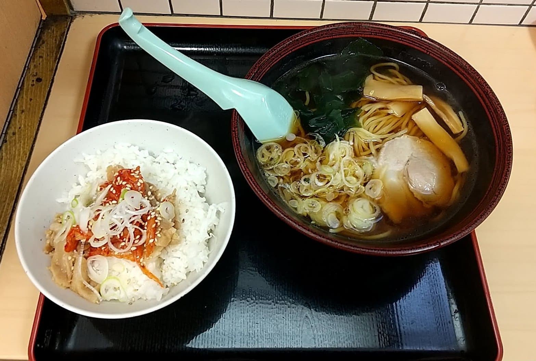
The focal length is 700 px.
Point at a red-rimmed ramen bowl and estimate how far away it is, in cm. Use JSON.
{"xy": [433, 80], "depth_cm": 59.9}
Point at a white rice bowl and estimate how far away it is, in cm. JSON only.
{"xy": [158, 168], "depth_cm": 57.7}
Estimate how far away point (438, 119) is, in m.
0.592
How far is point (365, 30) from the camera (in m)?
0.580
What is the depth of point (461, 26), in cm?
69.3
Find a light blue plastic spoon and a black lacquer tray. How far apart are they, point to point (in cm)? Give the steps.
Light blue plastic spoon: pixel (218, 85), depth: about 54.2 cm
Black lacquer tray: pixel (266, 252), depth: about 55.8 cm
Difference in the image plane: about 13.6 cm
Depth difference = 55.8 - 54.2 = 1.6 cm
Straight-line distance = sqrt(difference in the image plane^2 + depth difference^2) = sqrt(13.6^2 + 1.6^2) = 13.7 cm
